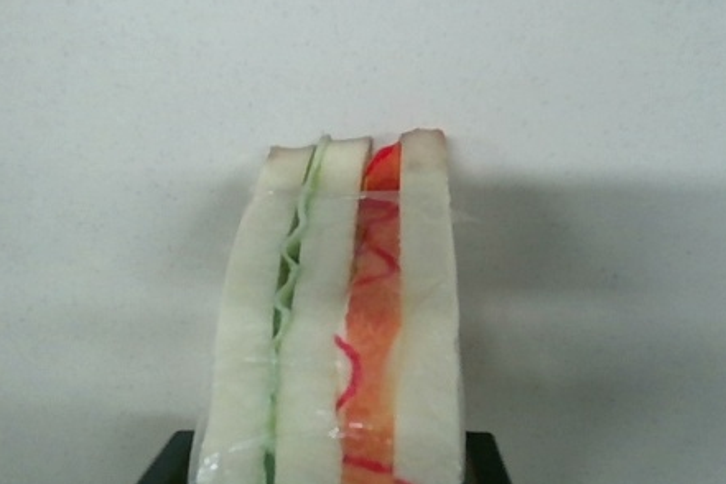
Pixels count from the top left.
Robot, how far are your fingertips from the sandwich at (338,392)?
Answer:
2.0 inches
